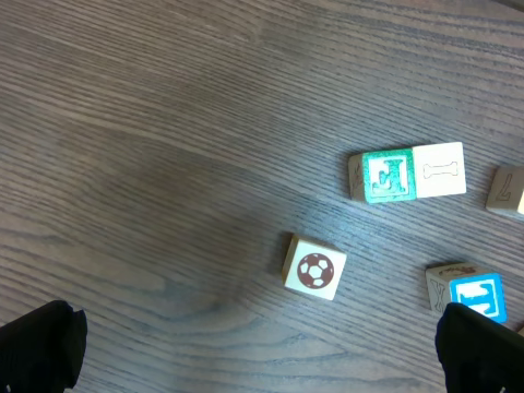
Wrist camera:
Depth to the ball-marked cube at pixel 313,266, please.
[A] 57 cm
[B] 21 cm
[C] 35 cm
Answer: B
What's the grasp width for the ball-marked cube at pixel 313,266?
[A] 7 cm
[B] 3 cm
[C] 5 cm
[D] 2 cm
Answer: B
